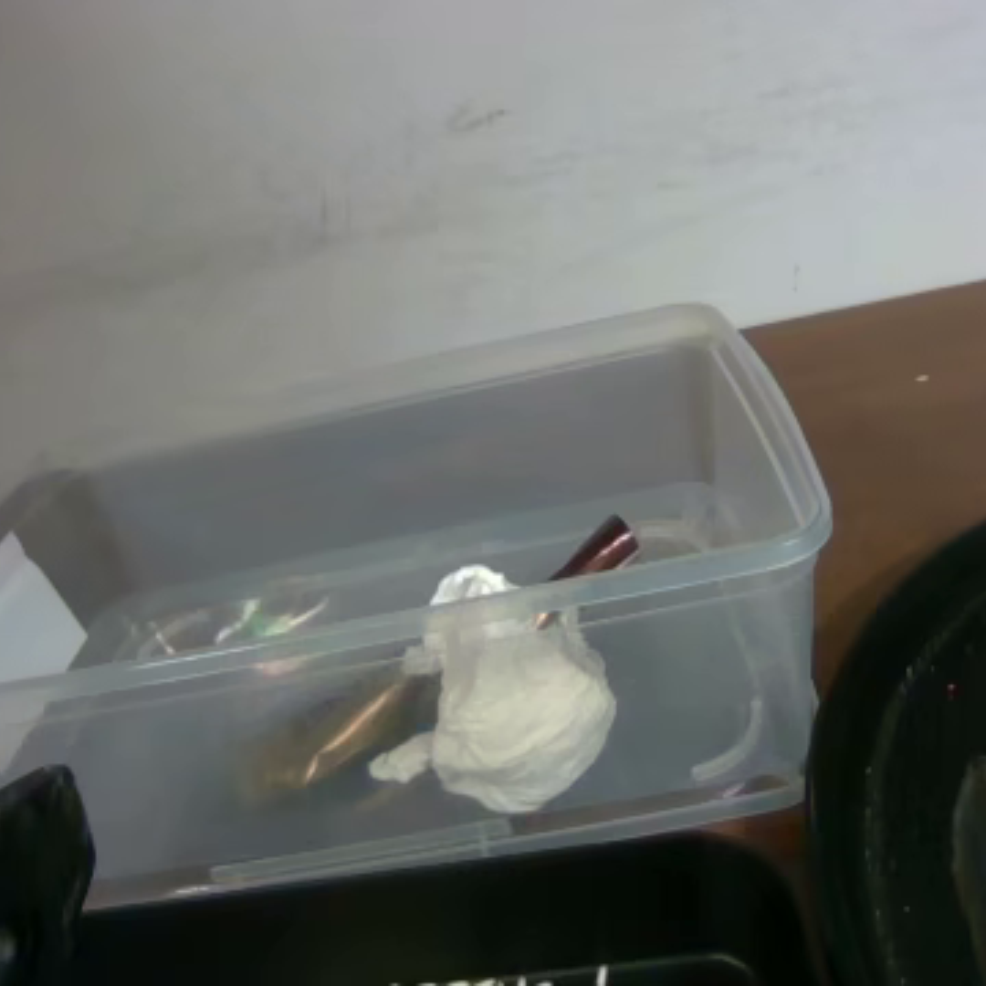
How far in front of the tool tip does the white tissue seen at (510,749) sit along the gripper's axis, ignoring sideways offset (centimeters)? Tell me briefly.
Approx. 14.4 centimeters.

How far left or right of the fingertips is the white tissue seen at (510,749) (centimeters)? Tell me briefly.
0.5 centimeters left or so.

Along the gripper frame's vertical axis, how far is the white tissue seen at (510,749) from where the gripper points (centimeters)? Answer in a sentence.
Move the gripper 12.1 centimeters down.

